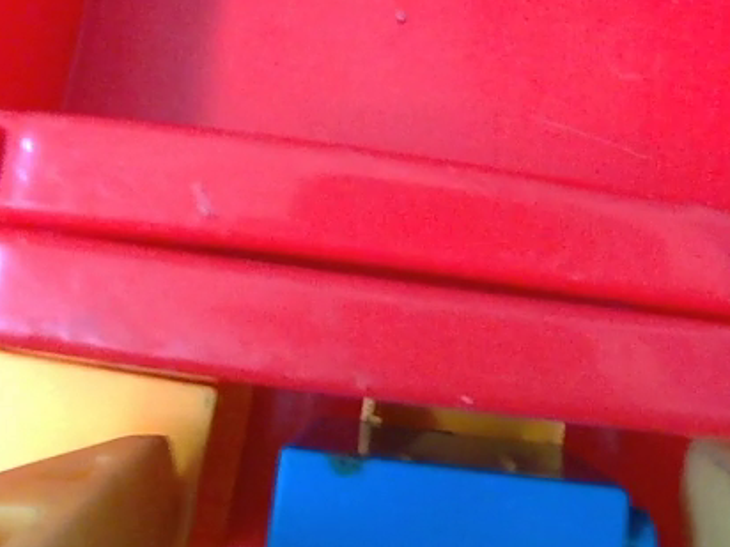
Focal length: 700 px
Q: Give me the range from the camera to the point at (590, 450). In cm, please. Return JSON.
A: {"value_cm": 13}
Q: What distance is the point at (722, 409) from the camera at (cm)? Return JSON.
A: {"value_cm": 6}
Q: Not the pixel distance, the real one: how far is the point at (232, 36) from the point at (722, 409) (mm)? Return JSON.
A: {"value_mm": 116}
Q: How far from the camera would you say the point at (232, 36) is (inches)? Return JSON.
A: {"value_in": 6}
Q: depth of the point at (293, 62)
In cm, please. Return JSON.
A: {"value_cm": 14}
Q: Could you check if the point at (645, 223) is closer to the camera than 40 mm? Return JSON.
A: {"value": false}
